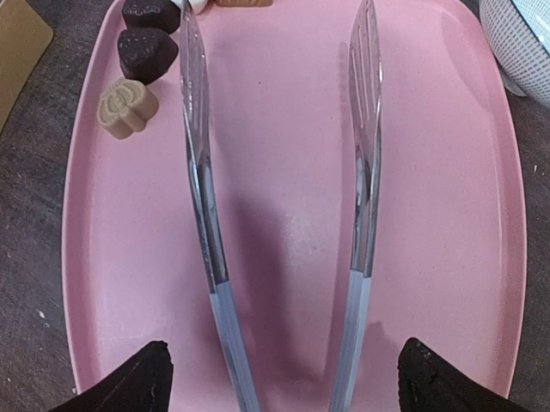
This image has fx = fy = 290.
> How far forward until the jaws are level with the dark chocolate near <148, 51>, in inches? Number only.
2.6
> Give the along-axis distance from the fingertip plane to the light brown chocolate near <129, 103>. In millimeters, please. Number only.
53
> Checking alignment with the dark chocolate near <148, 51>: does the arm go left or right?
left
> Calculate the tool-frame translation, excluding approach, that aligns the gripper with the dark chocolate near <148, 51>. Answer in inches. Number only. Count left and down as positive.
[2.4, -4.2]
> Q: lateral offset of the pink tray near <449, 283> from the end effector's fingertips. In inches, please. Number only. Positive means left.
-3.1
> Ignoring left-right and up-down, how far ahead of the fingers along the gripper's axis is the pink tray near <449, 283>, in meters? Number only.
0.031
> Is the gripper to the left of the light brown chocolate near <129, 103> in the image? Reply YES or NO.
NO
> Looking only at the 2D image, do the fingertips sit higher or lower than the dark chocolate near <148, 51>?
lower
